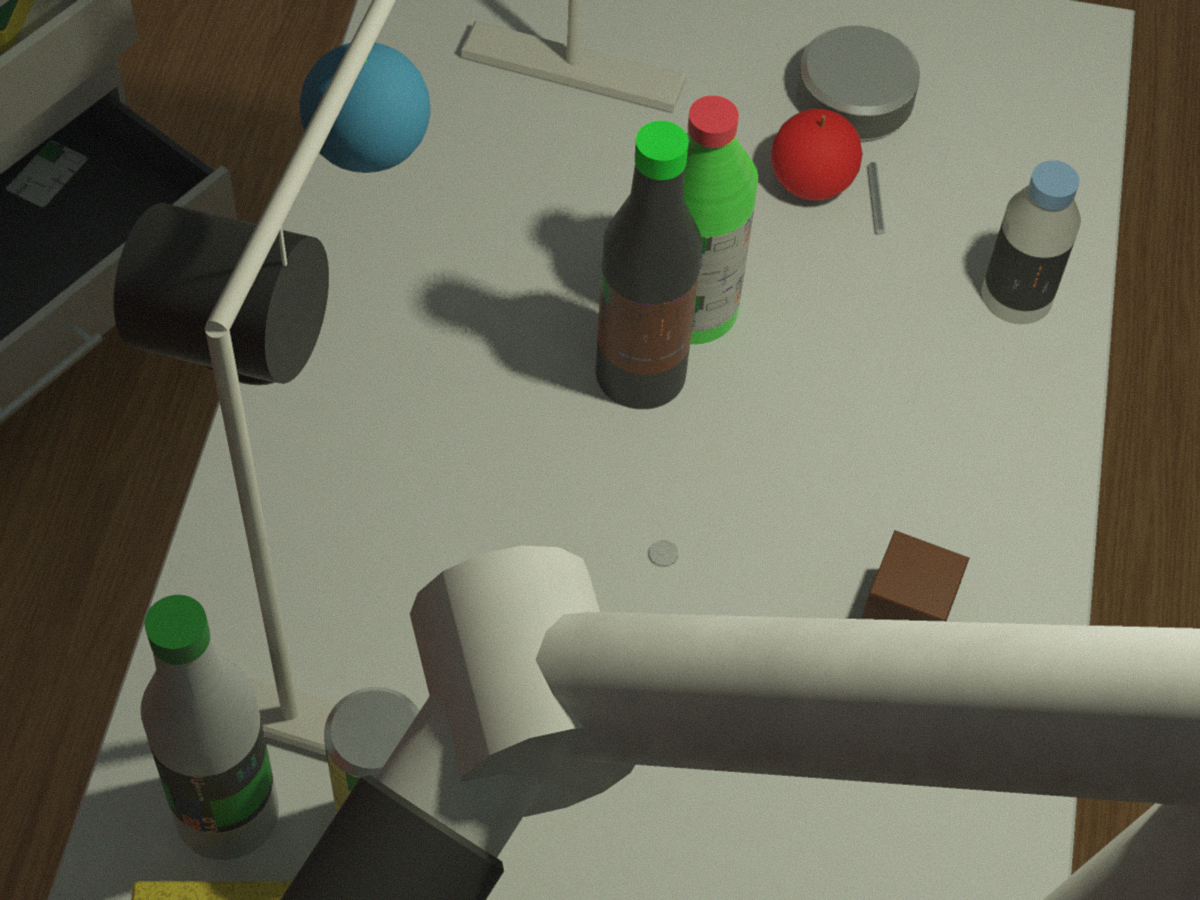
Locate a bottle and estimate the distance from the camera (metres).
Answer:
(649,277), 1.298 metres

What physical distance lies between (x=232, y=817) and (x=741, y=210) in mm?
476

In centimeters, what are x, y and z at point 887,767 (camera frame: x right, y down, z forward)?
(11.1, 12.2, 83.7)

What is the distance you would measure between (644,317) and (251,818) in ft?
1.251

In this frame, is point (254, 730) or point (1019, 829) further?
point (1019, 829)

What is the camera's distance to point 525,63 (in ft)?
5.118

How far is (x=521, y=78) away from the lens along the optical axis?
156.7cm

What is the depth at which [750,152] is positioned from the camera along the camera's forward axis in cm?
153.7

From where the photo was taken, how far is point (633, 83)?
5.094 ft

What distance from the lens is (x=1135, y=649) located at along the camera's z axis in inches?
30.89

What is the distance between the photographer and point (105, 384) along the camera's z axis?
249.7 cm

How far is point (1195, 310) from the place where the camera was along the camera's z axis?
8.569 feet

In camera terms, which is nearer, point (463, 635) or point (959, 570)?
point (463, 635)

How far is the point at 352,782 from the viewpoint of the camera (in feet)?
3.733

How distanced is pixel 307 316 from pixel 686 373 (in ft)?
1.342

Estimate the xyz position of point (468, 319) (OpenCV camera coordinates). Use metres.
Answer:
(-0.088, -0.087, 1.450)

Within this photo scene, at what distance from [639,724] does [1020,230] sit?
61.8 centimetres

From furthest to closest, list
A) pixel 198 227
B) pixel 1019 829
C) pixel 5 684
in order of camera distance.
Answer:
pixel 5 684
pixel 1019 829
pixel 198 227
